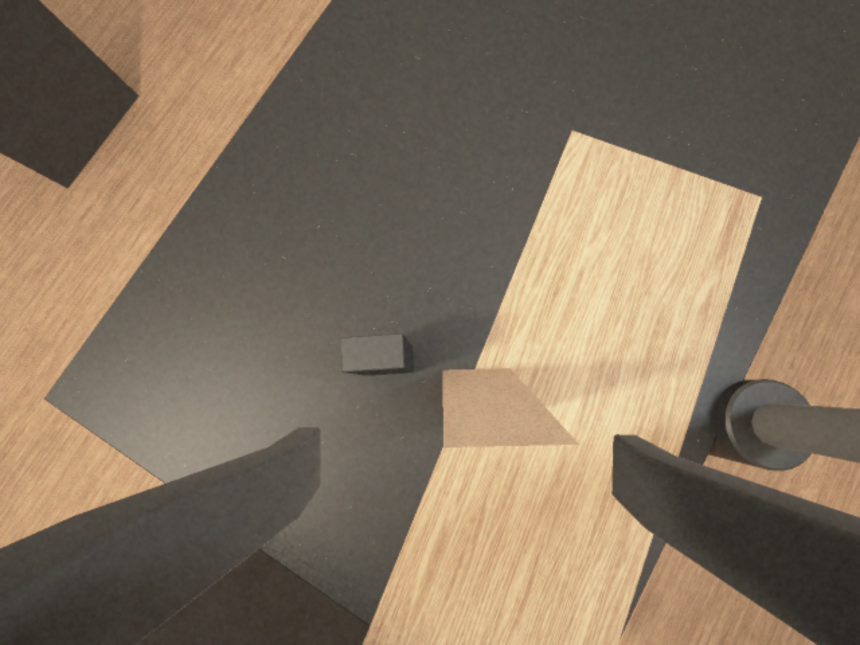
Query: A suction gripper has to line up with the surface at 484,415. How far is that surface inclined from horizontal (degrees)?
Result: 76
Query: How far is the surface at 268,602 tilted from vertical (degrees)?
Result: 0
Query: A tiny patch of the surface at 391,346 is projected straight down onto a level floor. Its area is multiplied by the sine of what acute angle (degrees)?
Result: 90
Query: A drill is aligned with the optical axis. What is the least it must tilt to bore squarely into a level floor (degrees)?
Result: 10
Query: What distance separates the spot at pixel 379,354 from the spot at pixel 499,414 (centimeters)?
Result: 11.4
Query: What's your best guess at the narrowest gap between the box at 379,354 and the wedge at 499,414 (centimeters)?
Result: 3.1
